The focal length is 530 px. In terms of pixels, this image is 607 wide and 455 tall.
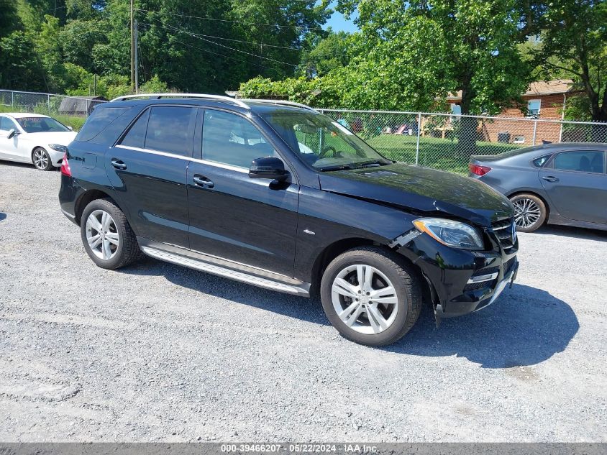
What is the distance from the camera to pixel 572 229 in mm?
9066

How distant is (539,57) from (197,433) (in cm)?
2152

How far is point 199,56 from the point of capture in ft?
189

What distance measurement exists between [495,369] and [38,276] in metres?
4.54

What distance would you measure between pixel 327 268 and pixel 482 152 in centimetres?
1316

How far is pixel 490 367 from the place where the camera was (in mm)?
3911

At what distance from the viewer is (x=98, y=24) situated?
62546mm

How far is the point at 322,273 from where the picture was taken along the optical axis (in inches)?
175

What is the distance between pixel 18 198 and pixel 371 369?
8127 mm

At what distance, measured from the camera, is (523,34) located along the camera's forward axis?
19068 millimetres

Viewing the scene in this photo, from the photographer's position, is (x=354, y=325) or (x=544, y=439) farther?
(x=354, y=325)

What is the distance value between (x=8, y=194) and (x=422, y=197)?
864 centimetres

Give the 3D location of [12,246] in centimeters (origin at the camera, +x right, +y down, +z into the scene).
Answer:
(-362, 24, 654)

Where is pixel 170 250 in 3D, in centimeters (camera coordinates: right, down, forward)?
(-130, 23, 514)

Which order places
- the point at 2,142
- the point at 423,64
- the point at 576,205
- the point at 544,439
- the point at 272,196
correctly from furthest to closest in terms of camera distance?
the point at 423,64, the point at 2,142, the point at 576,205, the point at 272,196, the point at 544,439

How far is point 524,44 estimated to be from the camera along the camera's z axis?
21.0m

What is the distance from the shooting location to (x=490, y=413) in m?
3.30

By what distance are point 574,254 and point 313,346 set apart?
4.83 meters

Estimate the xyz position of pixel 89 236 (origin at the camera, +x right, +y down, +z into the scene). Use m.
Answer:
(-2.35, 0.09, 5.77)

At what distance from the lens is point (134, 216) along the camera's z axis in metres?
5.35

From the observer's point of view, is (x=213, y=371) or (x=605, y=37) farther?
(x=605, y=37)

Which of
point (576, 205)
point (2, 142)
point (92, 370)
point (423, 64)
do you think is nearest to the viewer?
point (92, 370)

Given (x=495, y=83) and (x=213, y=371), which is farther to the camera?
(x=495, y=83)
